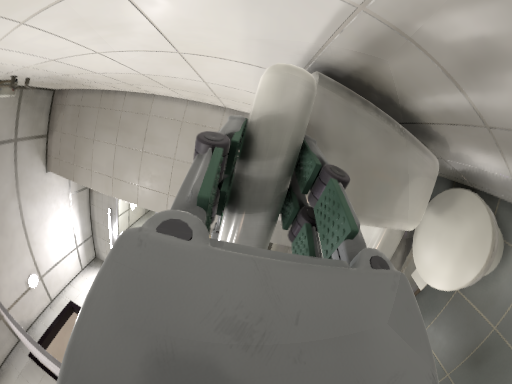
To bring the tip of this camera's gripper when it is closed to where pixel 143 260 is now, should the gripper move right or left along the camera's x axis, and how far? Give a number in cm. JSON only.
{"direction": "left", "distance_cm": 2.6}

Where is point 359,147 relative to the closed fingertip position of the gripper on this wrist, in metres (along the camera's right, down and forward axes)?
(0.120, -0.038, 0.081)

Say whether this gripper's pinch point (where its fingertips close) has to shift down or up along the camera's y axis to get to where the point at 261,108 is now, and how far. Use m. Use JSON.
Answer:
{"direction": "up", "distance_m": 0.030}

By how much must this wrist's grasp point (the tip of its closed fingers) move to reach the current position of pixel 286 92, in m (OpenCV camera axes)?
(0.011, -0.038, -0.034)

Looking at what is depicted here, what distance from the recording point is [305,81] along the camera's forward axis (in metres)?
0.094

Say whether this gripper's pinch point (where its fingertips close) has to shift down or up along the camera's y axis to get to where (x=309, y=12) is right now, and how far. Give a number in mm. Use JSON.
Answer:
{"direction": "up", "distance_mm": 123}

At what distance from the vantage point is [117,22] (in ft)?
0.423

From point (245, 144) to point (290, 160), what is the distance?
0.088 ft

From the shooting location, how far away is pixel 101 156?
898 millimetres

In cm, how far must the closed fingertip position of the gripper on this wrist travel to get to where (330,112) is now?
12.5

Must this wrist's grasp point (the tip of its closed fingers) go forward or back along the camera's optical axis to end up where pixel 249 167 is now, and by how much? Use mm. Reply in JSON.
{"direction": "back", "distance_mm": 21}

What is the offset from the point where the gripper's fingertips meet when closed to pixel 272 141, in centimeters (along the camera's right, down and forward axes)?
(0.4, -1.1, -2.6)

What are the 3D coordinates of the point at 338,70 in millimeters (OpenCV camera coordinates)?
(99, -146, 188)

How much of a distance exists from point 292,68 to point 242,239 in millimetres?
106

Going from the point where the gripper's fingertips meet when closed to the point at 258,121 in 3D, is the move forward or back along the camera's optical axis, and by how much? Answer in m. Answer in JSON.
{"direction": "back", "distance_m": 0.027}

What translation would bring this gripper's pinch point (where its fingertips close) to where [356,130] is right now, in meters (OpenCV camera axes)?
(0.114, -0.057, 0.074)

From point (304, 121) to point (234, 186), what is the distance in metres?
0.055

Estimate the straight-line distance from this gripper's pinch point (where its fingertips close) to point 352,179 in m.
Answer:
0.146

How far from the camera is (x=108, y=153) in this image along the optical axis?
0.896 metres

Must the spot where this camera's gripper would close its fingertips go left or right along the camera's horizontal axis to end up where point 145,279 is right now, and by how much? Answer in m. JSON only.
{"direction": "left", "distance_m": 0.024}
